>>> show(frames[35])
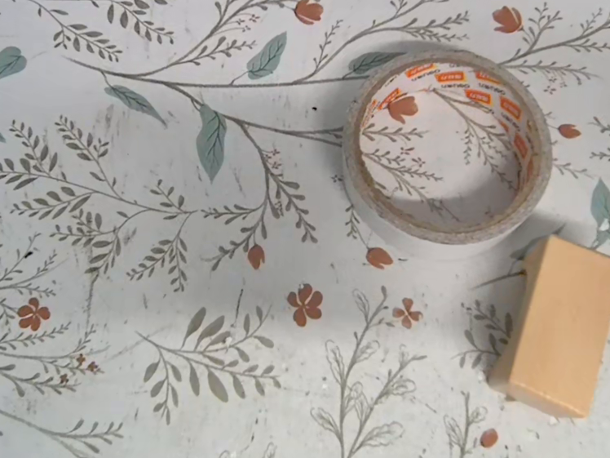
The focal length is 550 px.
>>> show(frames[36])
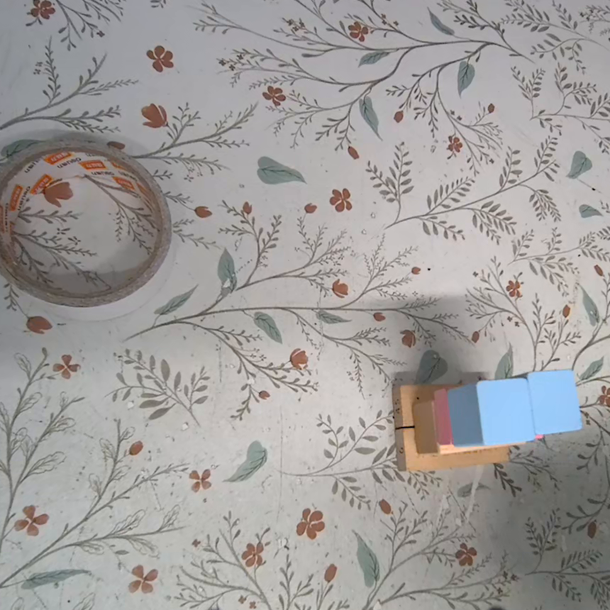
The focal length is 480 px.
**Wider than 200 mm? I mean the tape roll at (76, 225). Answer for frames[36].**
Nope

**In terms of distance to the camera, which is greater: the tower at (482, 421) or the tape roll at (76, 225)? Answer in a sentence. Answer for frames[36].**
Comparing how far the tower at (482, 421) and the tape roll at (76, 225) are from the camera, the farther is the tape roll.

